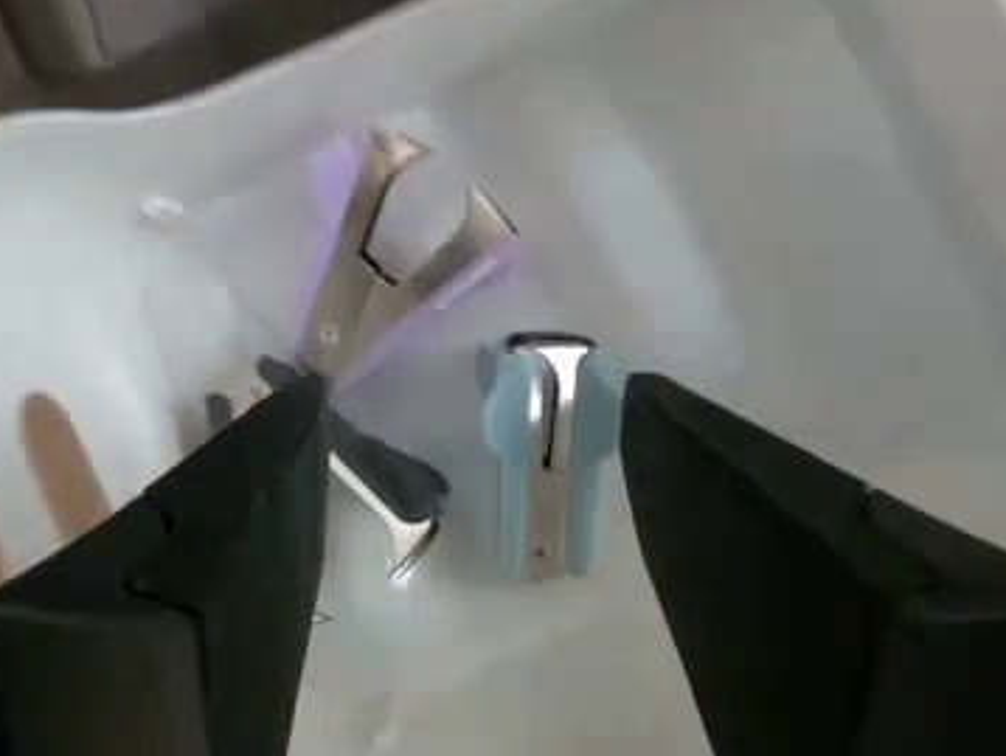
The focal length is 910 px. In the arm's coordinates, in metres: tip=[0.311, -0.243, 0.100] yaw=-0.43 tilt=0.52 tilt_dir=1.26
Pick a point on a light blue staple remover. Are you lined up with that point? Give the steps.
Light blue staple remover: at (549, 378)
Spot straight below the gripper: (479, 405)
Offset right in the image ≈ 0.014 m
Offset up in the image ≈ 0.005 m
Image right, in the arm's axes = (cos(yaw), sin(yaw)) = (cos(-0.43), sin(-0.43)) = (0.909, -0.417)
Image up, in the arm's axes = (-sin(yaw), cos(yaw)) = (0.417, 0.909)
Move = offset right × image right + offset up × image up = 0.014 × (0.909, -0.417) + 0.005 × (0.417, 0.909) = (0.015, -0.001) m
Target = tip + move = (0.311, -0.243) + (0.015, -0.001) = (0.326, -0.244) m
Length of the move = √(0.015² + (-0.001)²) = 0.015 m
Lined up (within 0.02 m)? 0.015 < 0.02, so yes
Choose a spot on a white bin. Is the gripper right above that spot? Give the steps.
White bin: at (875, 164)
Spot straight below the gripper: (479, 405)
Offset right in the image ≈ 0.091 m
Offset up in the image ≈ 0.055 m
Image right, in the arm's axes = (cos(yaw), sin(yaw)) = (cos(-0.43), sin(-0.43)) = (0.909, -0.417)
Image up, in the arm's axes = (-sin(yaw), cos(yaw)) = (0.417, 0.909)
Move = offset right × image right + offset up × image up = 0.091 × (0.909, -0.417) + 0.055 × (0.417, 0.909) = (0.106, 0.012) m
Target = tip + move = (0.311, -0.243) + (0.106, 0.012) = (0.417, -0.231) m
Length of the move = √(0.106² + 0.012²) = 0.107 m
Lined up (within 0.02 m)? 0.107 ≥ 0.02, so no
